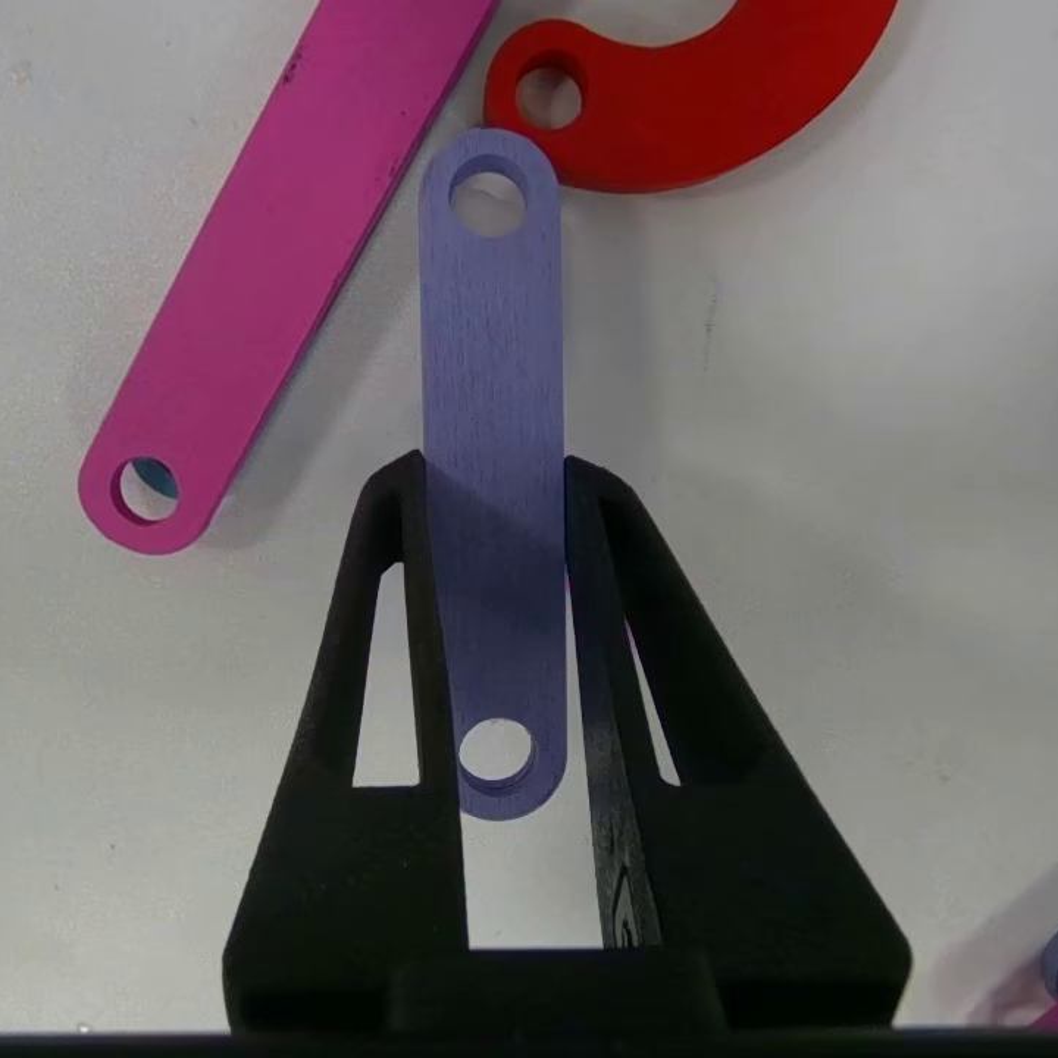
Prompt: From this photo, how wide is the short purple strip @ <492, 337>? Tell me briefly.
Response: Looks like 17 mm.

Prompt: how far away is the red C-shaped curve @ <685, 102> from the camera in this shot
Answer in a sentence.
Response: I'd say 130 mm.

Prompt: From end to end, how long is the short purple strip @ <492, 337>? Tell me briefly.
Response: 88 mm end to end.

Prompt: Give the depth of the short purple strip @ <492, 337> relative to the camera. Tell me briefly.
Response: Somewhere near 116 mm.

